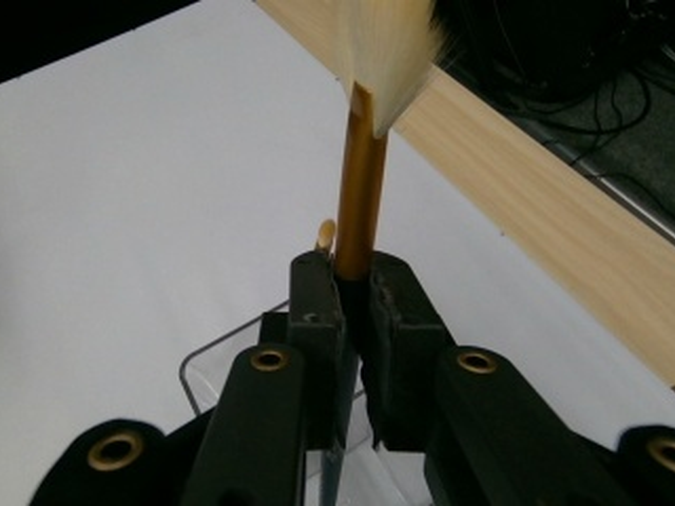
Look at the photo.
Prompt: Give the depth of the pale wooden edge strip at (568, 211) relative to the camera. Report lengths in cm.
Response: 35.3 cm

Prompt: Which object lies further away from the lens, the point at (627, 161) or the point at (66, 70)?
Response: the point at (627, 161)

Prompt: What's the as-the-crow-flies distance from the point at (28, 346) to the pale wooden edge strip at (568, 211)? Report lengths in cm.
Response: 38.9 cm

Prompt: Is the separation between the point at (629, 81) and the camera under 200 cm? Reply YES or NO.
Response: YES

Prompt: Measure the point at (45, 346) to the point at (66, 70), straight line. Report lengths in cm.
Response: 30.4 cm

